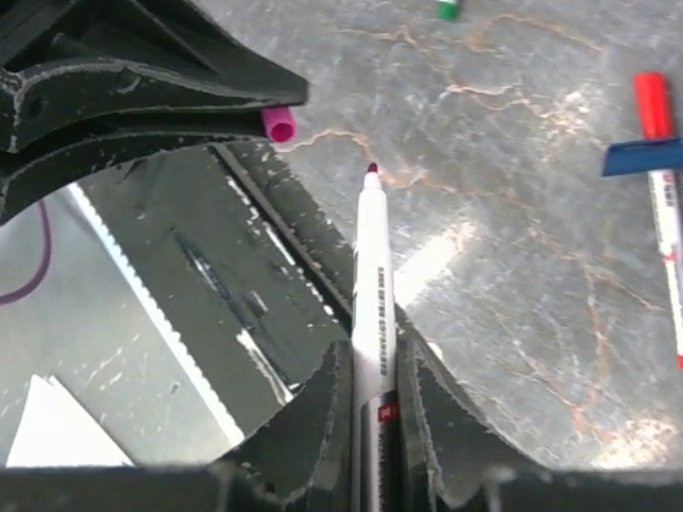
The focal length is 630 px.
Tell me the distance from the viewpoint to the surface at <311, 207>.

Somewhere near 15.9 inches.

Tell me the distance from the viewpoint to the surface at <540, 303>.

Somewhere near 12.7 inches.

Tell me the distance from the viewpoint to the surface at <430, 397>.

Somewhere near 4.1 inches.

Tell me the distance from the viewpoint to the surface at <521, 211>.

Somewhere near 12.9 inches.

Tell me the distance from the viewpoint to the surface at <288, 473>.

Somewhere near 2.9 inches.

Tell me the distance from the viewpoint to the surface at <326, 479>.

Somewhere near 2.9 inches.

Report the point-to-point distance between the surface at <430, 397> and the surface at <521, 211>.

Just about 9.6 inches.

